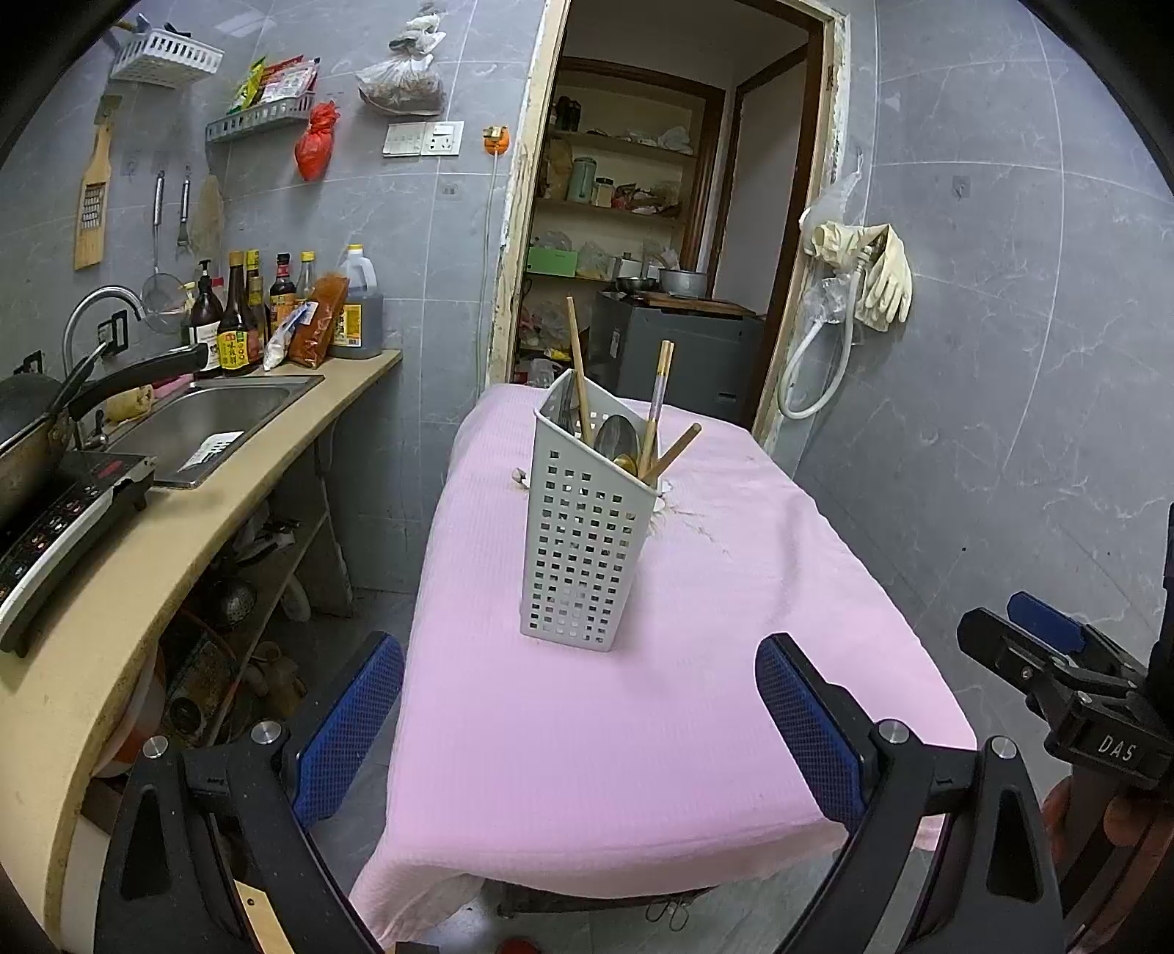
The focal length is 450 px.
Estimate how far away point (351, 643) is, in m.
1.11
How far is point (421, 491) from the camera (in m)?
1.12
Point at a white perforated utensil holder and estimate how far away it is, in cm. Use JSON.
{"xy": [588, 514], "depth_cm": 26.0}
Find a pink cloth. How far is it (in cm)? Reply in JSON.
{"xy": [629, 770], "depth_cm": 23.7}
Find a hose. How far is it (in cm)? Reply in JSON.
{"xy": [866, 253], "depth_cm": 71.6}
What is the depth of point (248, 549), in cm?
76.4
